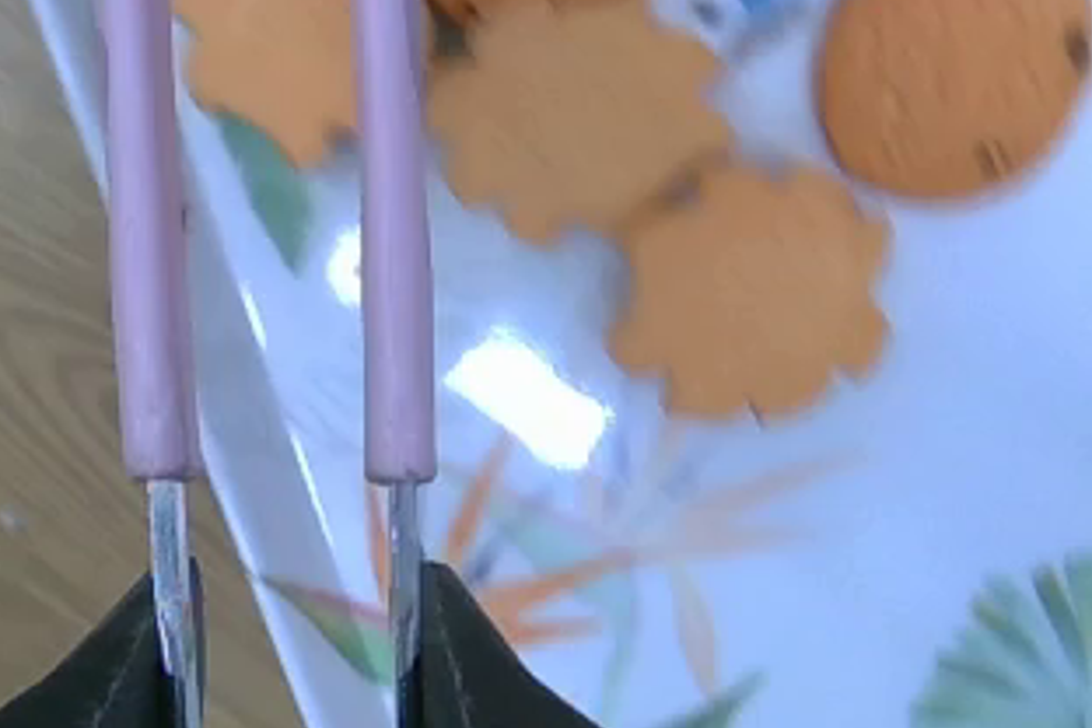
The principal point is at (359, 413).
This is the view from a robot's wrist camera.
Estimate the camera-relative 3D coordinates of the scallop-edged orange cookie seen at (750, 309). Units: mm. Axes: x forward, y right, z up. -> [217, 62, 16]
